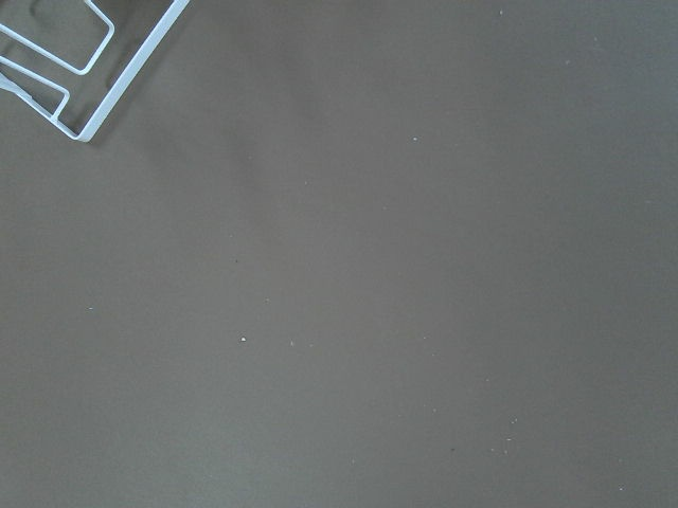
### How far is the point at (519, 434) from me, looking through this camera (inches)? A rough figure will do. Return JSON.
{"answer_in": 15}

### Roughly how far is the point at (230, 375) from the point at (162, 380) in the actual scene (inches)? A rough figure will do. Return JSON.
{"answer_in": 2}

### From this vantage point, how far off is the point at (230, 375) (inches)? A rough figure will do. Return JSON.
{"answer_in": 15}

